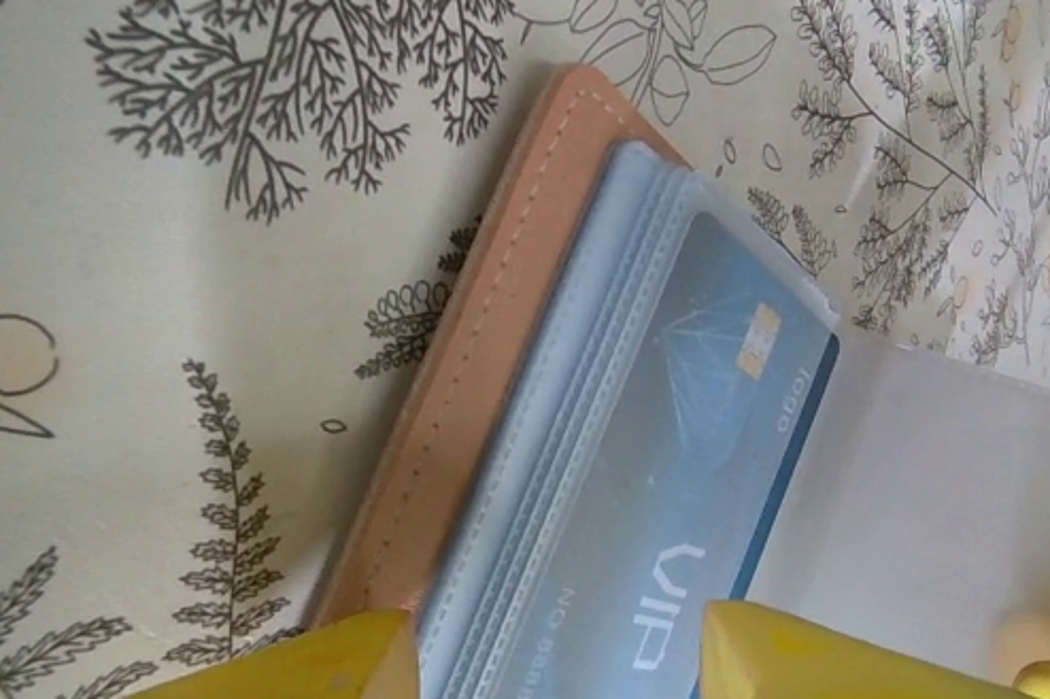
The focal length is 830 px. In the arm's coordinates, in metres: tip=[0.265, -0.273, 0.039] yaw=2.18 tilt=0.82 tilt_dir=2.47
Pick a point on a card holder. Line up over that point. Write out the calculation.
Card holder: pixel (625, 502)
Spot straight below the gripper: (486, 604)
Offset right in the image ≈ 0.023 m
Offset up in the image ≈ 0.007 m
Image right, in the arm's axes = (cos(yaw), sin(yaw)) = (cos(2.18), sin(2.18)) = (-0.572, 0.820)
Image up, in the arm's axes = (-sin(yaw), cos(yaw)) = (-0.820, -0.572)
Move = offset right * image right + offset up * image up = 0.023 * (-0.572, 0.820) + 0.007 * (-0.820, -0.572) = (-0.019, 0.015) m
New position = tip + move = (0.265, -0.273) + (-0.019, 0.015) = (0.246, -0.258) m
Distance to move = sqrt((-0.019)^2 + 0.015^2) = 0.024 m
Lined up to begin with (within 0.02 m)? 0.024 >= 0.02, so no
